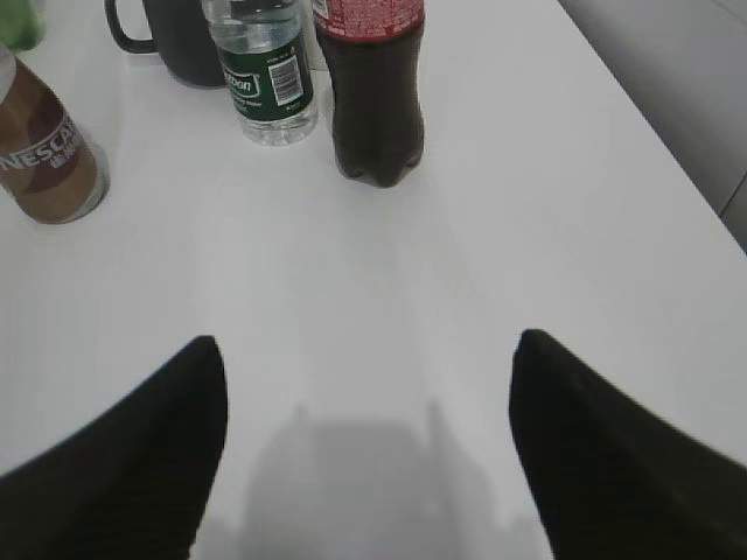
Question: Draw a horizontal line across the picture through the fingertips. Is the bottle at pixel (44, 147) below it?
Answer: no

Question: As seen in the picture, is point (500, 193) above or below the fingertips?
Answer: above

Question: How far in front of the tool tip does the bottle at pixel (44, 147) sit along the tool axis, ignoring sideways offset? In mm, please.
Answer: 223mm

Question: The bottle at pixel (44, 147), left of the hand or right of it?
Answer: left

